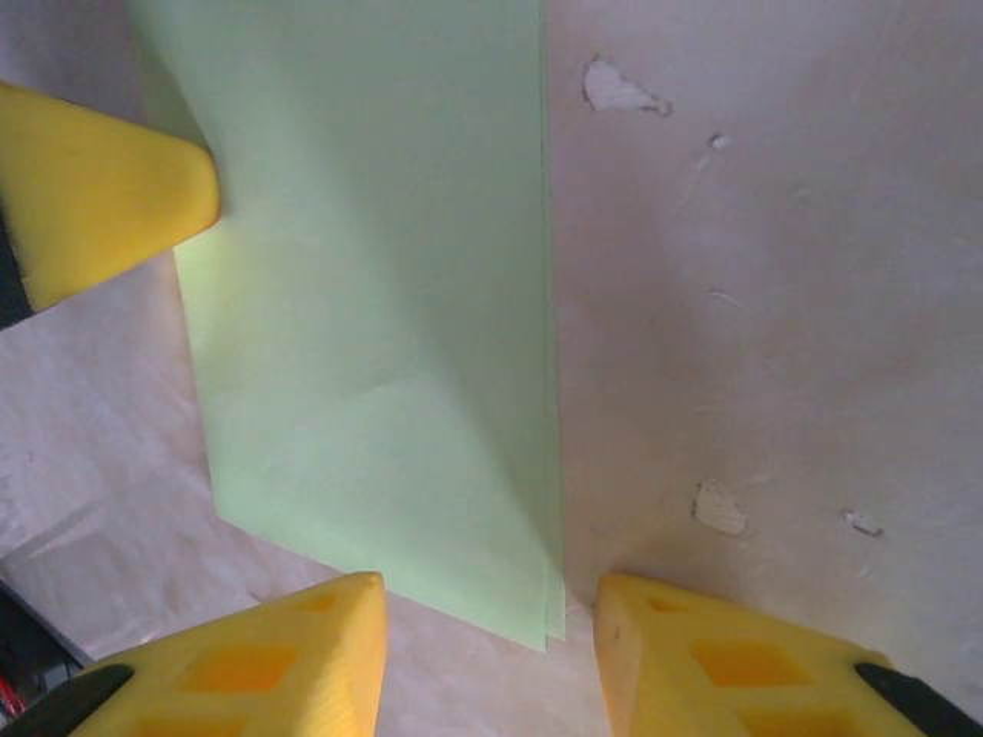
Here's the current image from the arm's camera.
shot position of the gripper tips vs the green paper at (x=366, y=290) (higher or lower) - lower
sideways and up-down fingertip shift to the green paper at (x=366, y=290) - left by 0.023 m and up by 0.039 m
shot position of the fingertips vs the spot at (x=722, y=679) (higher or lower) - higher
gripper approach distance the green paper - 0.033 m
